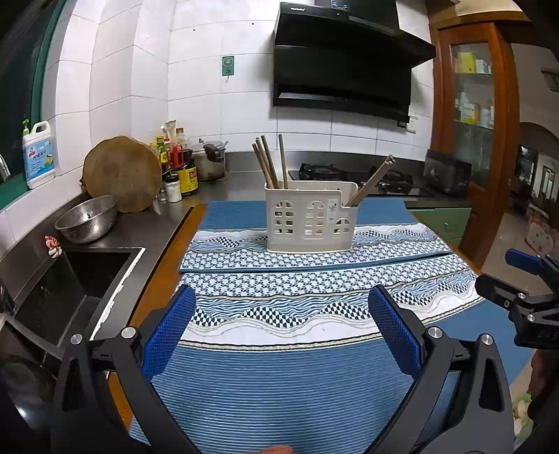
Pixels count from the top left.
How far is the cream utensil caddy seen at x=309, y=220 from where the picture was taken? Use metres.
0.428 m
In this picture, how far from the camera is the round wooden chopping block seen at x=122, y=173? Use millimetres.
621 mm
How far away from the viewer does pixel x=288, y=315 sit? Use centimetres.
31.8 cm
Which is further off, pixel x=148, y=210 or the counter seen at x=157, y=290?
Pixel x=148, y=210
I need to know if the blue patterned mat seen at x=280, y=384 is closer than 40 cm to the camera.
Yes
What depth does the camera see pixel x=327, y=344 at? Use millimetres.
267 mm
